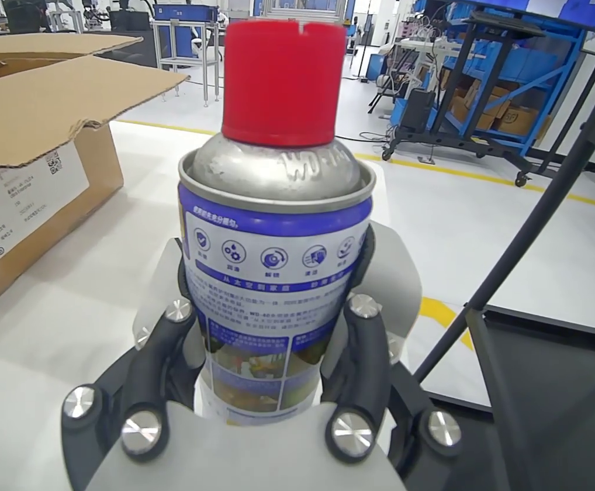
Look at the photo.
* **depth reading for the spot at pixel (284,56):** 6.2 cm
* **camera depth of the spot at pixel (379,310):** 8.7 cm
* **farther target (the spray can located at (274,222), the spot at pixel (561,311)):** the spot at pixel (561,311)
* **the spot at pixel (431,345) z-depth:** 104.9 cm
